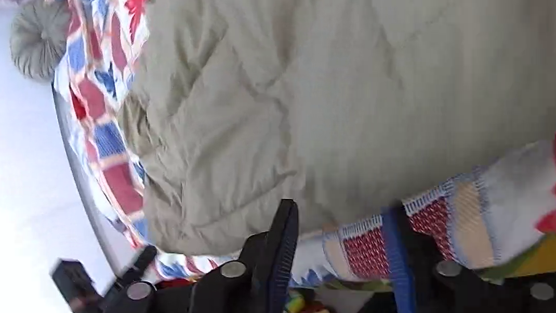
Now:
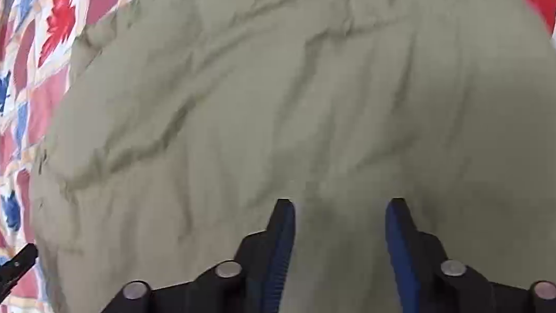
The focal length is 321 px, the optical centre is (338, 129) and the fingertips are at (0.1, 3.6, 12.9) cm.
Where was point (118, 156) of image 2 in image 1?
[191, 70]
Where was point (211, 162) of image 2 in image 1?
[247, 38]
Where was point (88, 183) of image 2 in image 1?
[177, 106]
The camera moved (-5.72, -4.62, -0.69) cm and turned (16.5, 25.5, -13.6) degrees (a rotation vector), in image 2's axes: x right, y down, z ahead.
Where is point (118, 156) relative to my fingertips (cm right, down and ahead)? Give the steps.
Same point in image 1: (191, 70)
Lens distortion: too large to triangulate
Estimated depth ~ 18.4 cm
Right of the camera ~ -15.3 cm
Down from the camera ~ 1.9 cm
Offset = (right, down, depth) - fingertips = (-15.3, 1.9, 18.4) - (0.1, 3.6, 12.9) = (-15.4, -1.7, 5.5) cm
Would closing now pinch that exact spot? no
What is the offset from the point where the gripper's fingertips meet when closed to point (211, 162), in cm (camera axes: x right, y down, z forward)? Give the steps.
Same point in image 1: (247, 38)
Lens distortion: small
Without the rotation = (247, 38) rotated by (-16.5, -25.5, 13.6) degrees = (89, 82)
Parallax in x = 89 - 211 = -122 px
Pixels from centre = 89 - 338 = -249 px
Depth = (focal length * move right - pixels from centre * move ahead) / parallax = (321 * (-5.72) - (-249) * (-0.69)) / (-122) = (-1836.12 - 171.81) / (-122) = -2007.93 / (-122) = 16.5 cm
Right of the camera ~ -6.9 cm
Down from the camera ~ 1.8 cm
Offset = (right, down, depth) - fingertips = (-6.9, 1.8, 16.5) - (0.1, 3.6, 12.9) = (-7.0, -1.8, 3.6) cm
Would closing now pinch that exact spot? no
